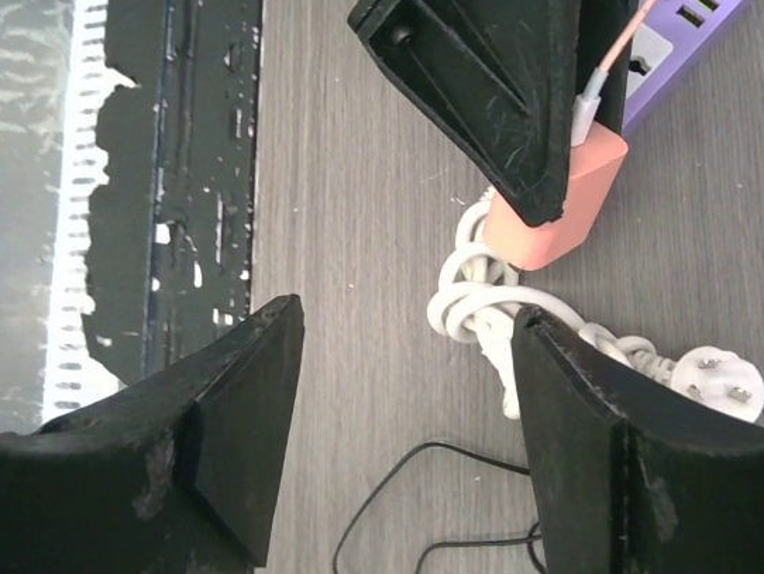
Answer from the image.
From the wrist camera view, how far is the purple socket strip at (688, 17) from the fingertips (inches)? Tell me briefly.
Approximately 8.6 inches.
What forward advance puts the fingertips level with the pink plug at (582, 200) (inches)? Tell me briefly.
2.4 inches forward.
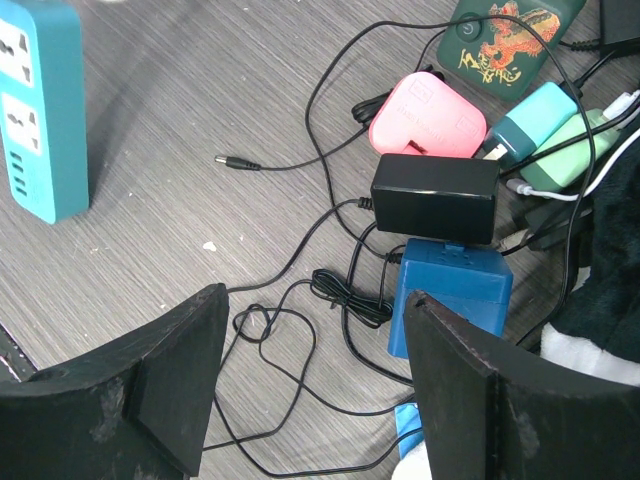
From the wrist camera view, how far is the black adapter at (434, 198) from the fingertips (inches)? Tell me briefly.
Approximately 4.8 inches.
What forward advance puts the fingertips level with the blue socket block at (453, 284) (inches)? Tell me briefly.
2.0 inches forward.
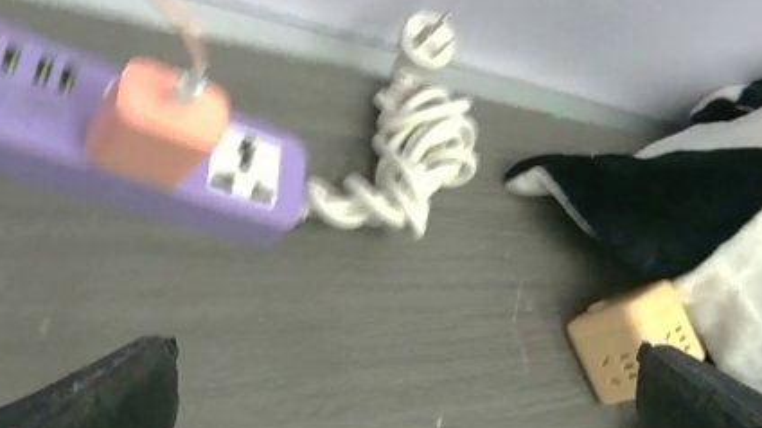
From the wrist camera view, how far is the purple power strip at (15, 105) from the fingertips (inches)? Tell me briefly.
Approximately 9.0 inches.
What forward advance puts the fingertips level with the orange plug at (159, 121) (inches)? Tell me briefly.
5.5 inches forward.
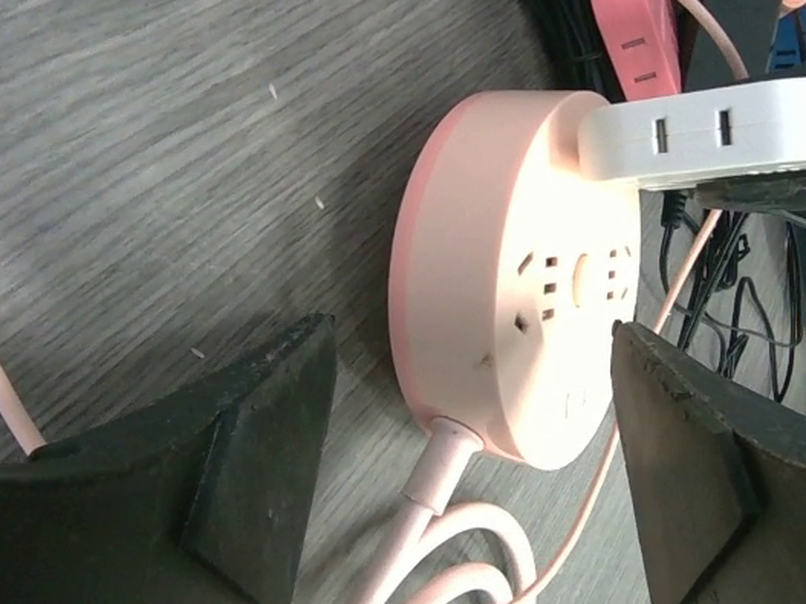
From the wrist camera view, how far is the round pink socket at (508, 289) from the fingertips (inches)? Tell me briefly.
Approximately 0.7 inches.
